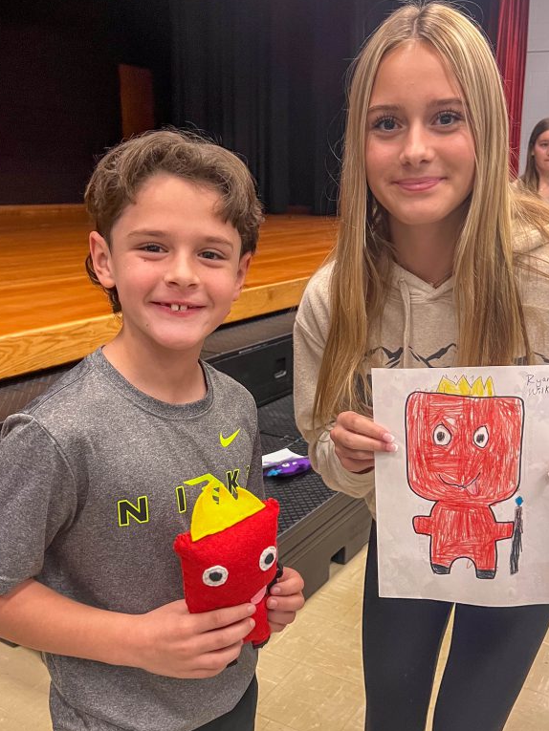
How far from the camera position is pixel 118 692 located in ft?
2.18

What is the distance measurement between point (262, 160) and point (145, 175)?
20.9 feet

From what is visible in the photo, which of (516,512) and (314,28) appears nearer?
(516,512)

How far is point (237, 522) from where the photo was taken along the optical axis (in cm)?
61

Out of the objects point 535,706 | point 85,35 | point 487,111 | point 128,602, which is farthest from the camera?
point 85,35

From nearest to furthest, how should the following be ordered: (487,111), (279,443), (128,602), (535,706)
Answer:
1. (128,602)
2. (487,111)
3. (535,706)
4. (279,443)

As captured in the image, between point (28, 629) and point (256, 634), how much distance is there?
22cm

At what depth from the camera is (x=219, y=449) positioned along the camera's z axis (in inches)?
28.1

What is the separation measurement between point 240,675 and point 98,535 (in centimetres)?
25

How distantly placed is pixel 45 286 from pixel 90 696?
7.11ft

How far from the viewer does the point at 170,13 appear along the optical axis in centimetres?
630

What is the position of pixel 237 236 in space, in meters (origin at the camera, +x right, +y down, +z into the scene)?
(-0.04, -0.13, 0.73)

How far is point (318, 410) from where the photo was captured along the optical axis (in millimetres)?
919

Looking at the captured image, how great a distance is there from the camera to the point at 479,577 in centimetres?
81

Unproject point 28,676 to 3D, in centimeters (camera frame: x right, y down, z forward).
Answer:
(-56, 71, 154)

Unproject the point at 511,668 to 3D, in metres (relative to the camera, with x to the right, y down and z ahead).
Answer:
(0.31, 0.39, 0.86)

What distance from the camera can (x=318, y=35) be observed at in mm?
6628

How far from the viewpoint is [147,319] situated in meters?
0.67

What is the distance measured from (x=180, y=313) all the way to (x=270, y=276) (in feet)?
7.88

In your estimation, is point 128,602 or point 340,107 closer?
point 128,602

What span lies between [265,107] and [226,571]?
660 centimetres

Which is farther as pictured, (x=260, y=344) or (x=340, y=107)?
(x=340, y=107)

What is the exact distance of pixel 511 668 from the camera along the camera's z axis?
2.81 ft
